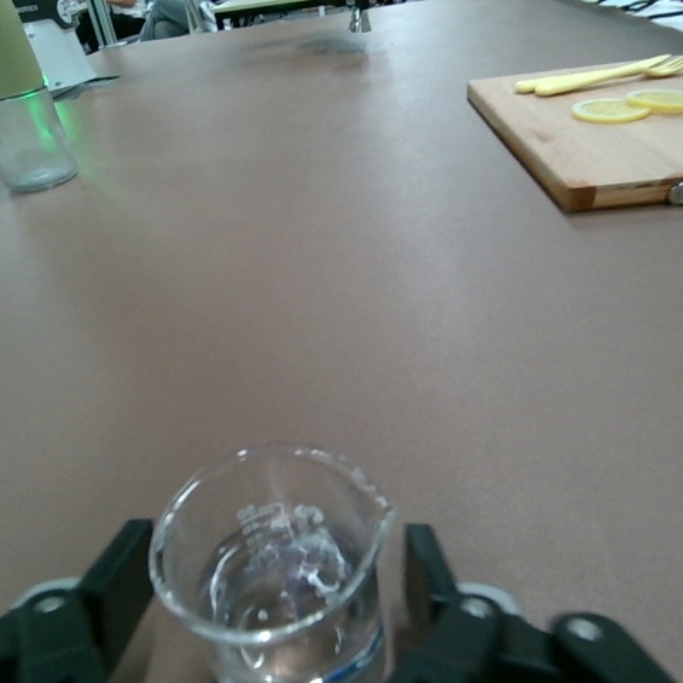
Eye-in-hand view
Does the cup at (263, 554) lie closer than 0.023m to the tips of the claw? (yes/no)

Yes.

